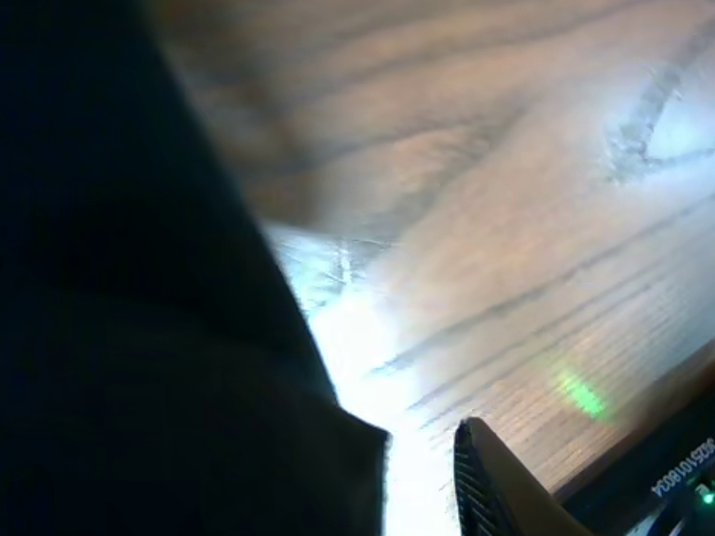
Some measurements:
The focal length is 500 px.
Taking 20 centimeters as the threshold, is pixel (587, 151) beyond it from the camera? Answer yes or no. No
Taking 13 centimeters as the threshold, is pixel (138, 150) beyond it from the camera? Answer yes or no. No
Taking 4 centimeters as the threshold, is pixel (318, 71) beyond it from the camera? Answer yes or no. Yes
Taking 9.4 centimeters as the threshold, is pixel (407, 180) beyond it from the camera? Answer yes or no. Yes
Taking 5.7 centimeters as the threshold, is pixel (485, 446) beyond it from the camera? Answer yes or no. Yes
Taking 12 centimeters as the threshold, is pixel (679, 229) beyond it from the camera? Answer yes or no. Yes
